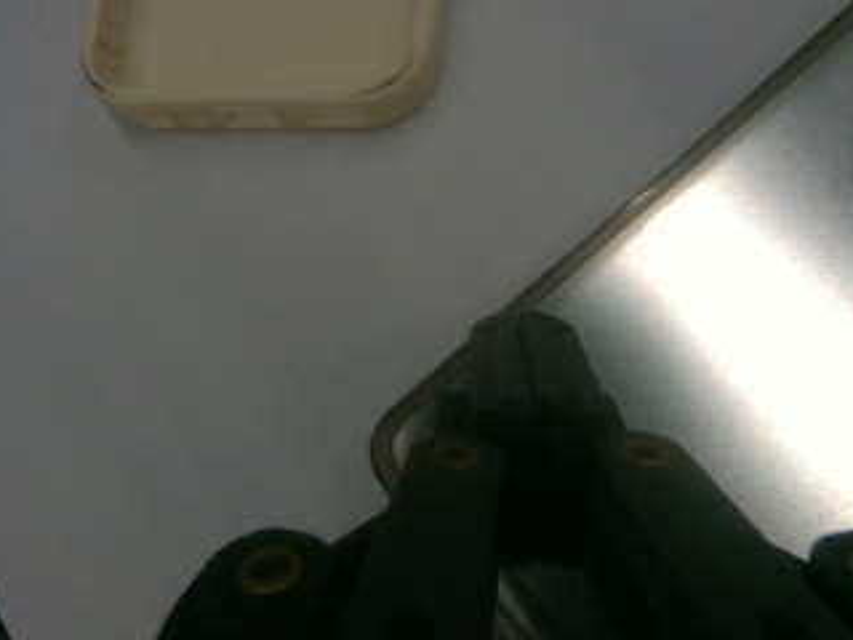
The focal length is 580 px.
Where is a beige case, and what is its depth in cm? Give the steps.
Position in the image: (198, 62)
Edge pixels: (86, 64), (438, 64)
Span in the image = 438 - 86 = 352 px
Actual span ≈ 8.0 cm
Distance = focal length · actual span / span in the image = 580 · 8.0 / 352 = 13.2 cm
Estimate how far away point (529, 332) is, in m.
0.088
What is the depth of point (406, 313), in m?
0.118
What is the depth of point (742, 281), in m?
0.108
